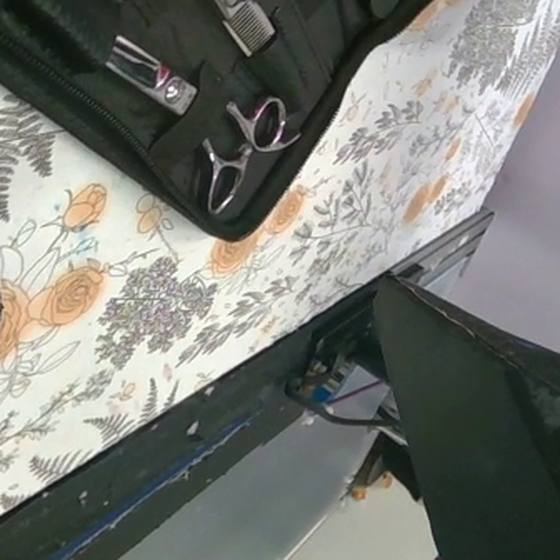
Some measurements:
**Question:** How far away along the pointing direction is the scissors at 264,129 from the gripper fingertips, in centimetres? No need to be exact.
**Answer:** 12

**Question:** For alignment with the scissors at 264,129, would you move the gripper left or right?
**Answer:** right

